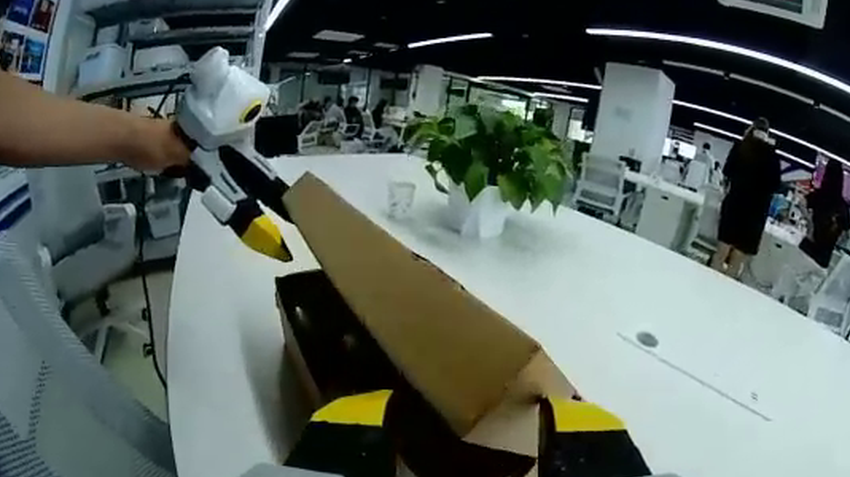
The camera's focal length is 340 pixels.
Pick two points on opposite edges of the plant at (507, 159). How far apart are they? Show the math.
Physical span ≈ 35.2 cm
Endpoints: (413, 140), (569, 172)
Span in pixels = √((569 - 413)² + (172 - 140)²) = 159 px
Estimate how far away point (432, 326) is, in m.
0.121
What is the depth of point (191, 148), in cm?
20.8
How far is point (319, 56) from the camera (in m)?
5.092
